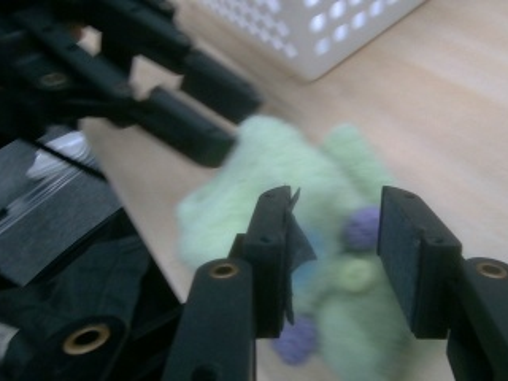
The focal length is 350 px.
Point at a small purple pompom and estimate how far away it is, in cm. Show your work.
Position in the image: (294, 345)
Opposite edges: (282, 358), (314, 321)
Size in the image = sqrt((314 - 282)**2 + (358 - 321)**2) = 49 px
True size ~ 1.8 cm
Depth = focal length * true size / size in the image = 350 * 1.8 / 49 = 12.9 cm
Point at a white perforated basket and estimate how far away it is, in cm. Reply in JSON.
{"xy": [308, 32], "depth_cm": 19.6}
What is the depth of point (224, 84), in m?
0.17
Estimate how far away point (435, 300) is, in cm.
7.4
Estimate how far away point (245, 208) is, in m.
0.12
